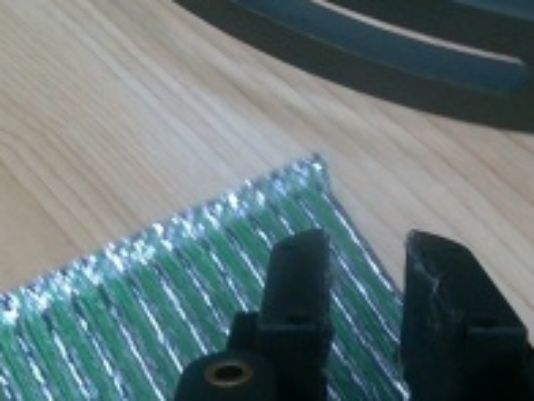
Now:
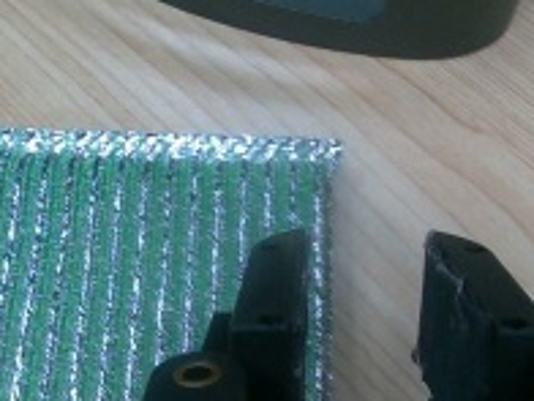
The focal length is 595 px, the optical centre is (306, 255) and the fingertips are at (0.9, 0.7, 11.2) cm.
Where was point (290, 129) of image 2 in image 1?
[419, 197]
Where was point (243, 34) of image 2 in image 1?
[369, 99]
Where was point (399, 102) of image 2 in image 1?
[529, 177]
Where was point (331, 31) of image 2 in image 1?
[462, 101]
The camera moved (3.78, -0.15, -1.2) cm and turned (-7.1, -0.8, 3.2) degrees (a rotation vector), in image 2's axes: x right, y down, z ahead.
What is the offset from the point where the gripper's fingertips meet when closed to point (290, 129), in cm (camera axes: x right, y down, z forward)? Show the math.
Same point in image 1: (419, 197)
Lens distortion: small
Without the rotation = (419, 197) rotated by (7.1, 0.8, -3.2) degrees = (424, 114)
Parallax in x = 424 - 290 = 134 px
Pixels from centre = 424 - 306 = 118 px
Depth = (focal length * move right - pixels from centre * move ahead) / parallax = (595 * 3.78 - 118 * (-1.2)) / 134 = (2249.1 - (-141.6)) / 134 = 2390.7 / 134 = 17.8 cm
Right of the camera = (x - centre x) * depth / focal length = (290 - 306) * 17.8 / 595 = -0.5 cm
Down from the camera = (y - centre y) * depth / focal length = (129 - 255) * 17.8 / 595 = -3.8 cm
From the fingertips = (right, down, depth) - fingertips = (-0.5, -3.8, 17.8) - (0.9, 0.7, 11.2) = (-1.4, -4.5, 6.6) cm
Between the fingers? no
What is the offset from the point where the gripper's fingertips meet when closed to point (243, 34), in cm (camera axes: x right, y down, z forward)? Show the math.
Same point in image 1: (369, 99)
Lens distortion: small
Without the rotation = (369, 99) rotated by (7.1, 0.8, -3.2) degrees = (369, 13)
Parallax in x = 369 - 243 = 126 px
Pixels from centre = 369 - 306 = 63 px
Depth = (focal length * move right - pixels from centre * move ahead) / parallax = (595 * 3.78 - 63 * (-1.2)) / 126 = (2249.1 - (-75.6)) / 126 = 2324.7 / 126 = 18.4 cm
Right of the camera = (x - centre x) * depth / focal length = (243 - 306) * 18.4 / 595 = -1.9 cm
Down from the camera = (y - centre y) * depth / focal length = (34 - 255) * 18.4 / 595 = -6.8 cm
From the fingertips = (right, down, depth) - fingertips = (-1.9, -6.8, 18.4) - (0.9, 0.7, 11.2) = (-2.8, -7.5, 7.2) cm
Between the fingers? no
